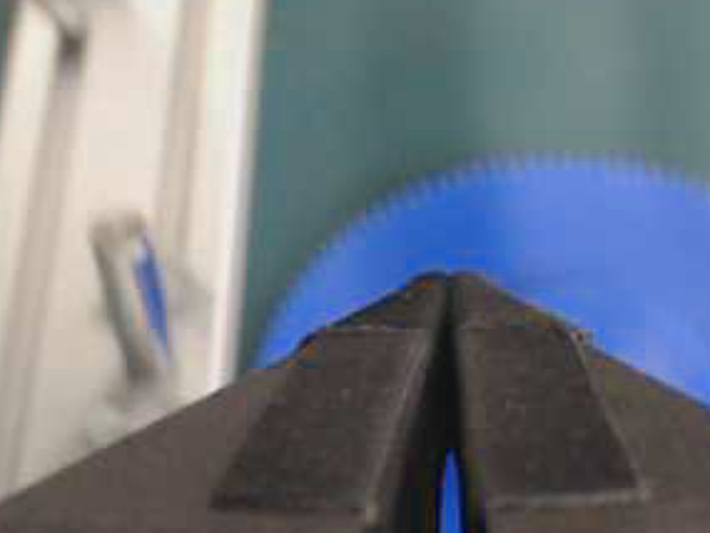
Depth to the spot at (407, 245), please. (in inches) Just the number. 16.2
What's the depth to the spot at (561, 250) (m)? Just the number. 0.411
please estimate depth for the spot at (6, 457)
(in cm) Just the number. 36.1
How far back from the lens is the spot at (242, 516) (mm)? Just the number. 98
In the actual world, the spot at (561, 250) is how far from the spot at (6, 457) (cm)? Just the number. 14.8
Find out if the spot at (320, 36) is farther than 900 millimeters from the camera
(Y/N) N
